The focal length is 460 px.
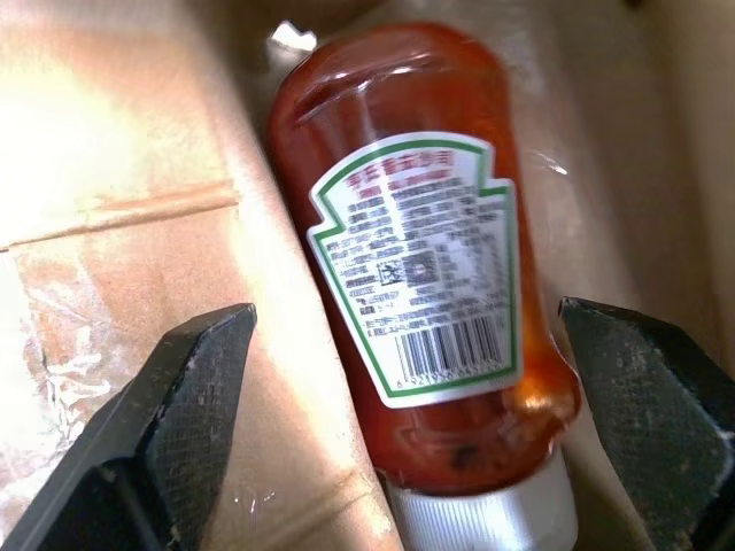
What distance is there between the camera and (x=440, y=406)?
101 mm

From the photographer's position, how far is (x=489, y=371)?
0.328 ft

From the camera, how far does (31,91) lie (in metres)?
0.092

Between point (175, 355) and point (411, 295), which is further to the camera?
point (411, 295)

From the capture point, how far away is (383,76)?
9.6 centimetres

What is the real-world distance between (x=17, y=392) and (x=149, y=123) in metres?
0.062

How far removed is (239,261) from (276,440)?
4.2cm

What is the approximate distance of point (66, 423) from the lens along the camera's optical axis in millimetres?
84

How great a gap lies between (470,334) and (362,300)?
0.025 metres

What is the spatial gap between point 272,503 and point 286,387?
0.082 feet

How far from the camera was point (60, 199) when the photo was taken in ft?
0.300

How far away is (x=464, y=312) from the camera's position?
0.098 metres

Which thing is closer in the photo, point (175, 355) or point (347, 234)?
point (175, 355)

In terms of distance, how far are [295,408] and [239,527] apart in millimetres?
27

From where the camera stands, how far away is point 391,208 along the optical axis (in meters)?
0.097

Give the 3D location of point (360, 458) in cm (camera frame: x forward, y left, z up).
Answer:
(10.8, 0.1, -4.3)

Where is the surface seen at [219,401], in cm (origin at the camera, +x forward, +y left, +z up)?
(8.1, 2.6, -2.2)

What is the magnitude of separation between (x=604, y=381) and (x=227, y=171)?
9.4 cm

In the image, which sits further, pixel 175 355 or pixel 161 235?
pixel 161 235

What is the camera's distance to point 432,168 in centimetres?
9.6

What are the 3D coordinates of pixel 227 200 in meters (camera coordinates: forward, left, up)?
(0.109, 0.032, 0.019)
